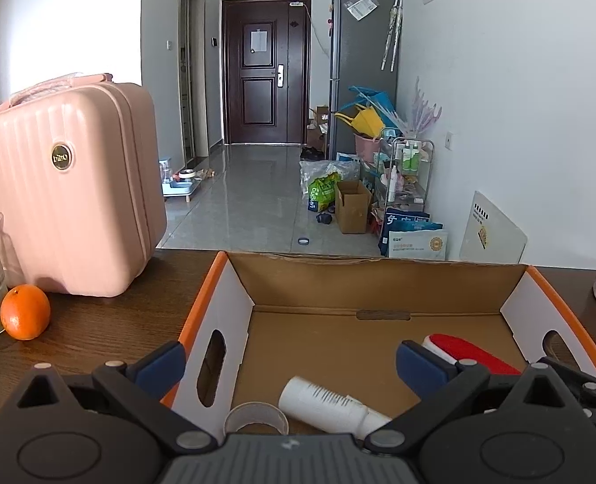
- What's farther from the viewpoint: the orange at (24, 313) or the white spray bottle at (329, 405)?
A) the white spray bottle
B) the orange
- B)
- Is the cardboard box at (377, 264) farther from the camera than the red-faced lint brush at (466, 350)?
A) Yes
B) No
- A)
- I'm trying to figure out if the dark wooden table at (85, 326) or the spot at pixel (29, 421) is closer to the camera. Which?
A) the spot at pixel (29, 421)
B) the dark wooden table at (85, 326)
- A)
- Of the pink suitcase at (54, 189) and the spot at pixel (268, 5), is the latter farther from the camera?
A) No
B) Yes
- B)
